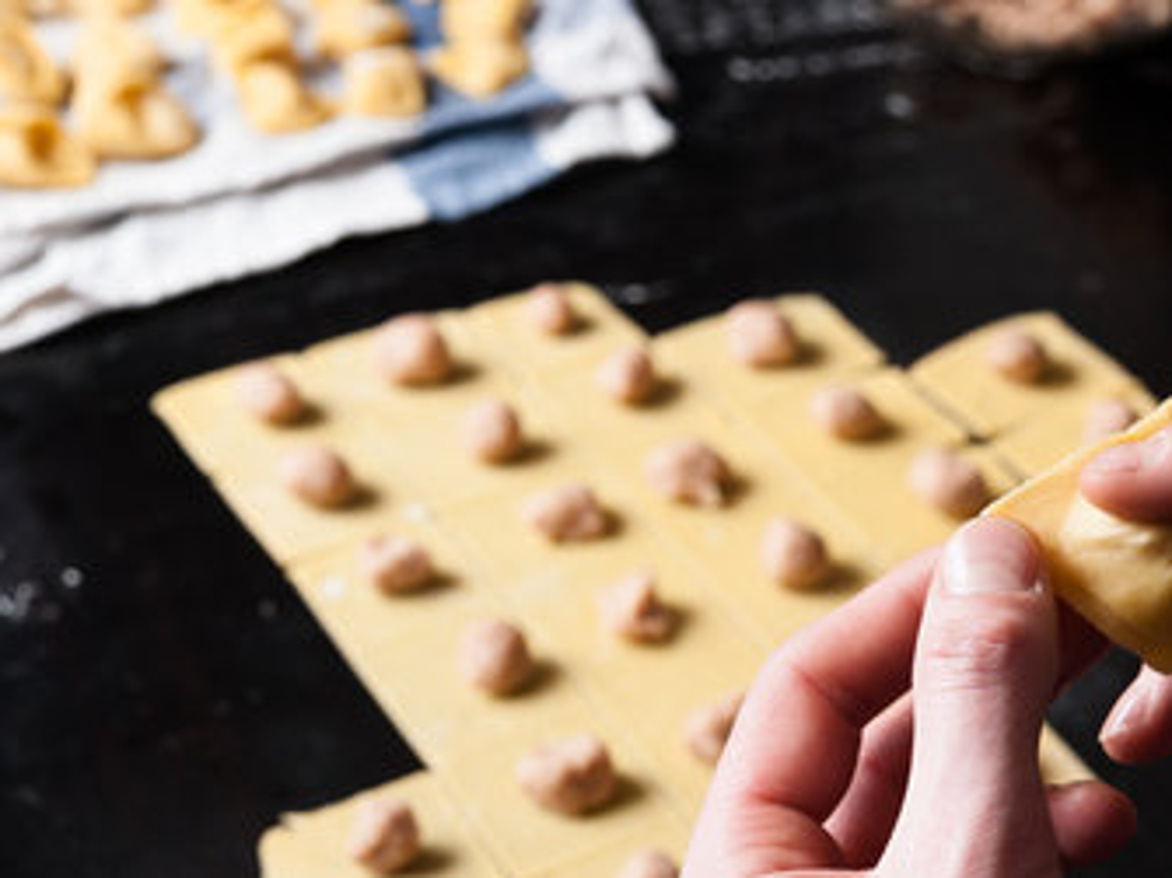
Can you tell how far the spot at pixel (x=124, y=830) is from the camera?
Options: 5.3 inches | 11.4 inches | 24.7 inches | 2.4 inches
24.7 inches
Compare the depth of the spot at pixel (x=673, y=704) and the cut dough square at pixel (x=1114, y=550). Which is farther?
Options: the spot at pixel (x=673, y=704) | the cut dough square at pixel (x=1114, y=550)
the spot at pixel (x=673, y=704)
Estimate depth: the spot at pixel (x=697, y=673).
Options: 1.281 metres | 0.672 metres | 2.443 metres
0.672 metres
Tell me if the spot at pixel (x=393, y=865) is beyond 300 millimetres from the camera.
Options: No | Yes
Yes
